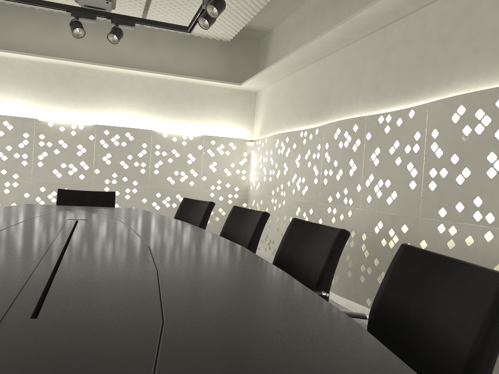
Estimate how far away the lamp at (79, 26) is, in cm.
319.2
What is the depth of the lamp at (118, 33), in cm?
329.4
